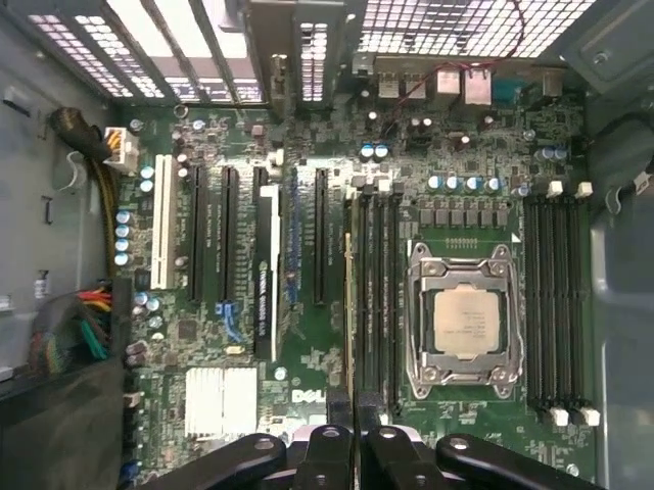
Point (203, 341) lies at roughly 26.5 cm from the camera.
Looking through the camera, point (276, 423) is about 26.3 cm away.
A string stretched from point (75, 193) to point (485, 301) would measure 26.2 cm.
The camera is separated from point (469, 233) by 27.5 cm.
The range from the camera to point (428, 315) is 26.8 cm.
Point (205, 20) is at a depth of 18.4 cm.
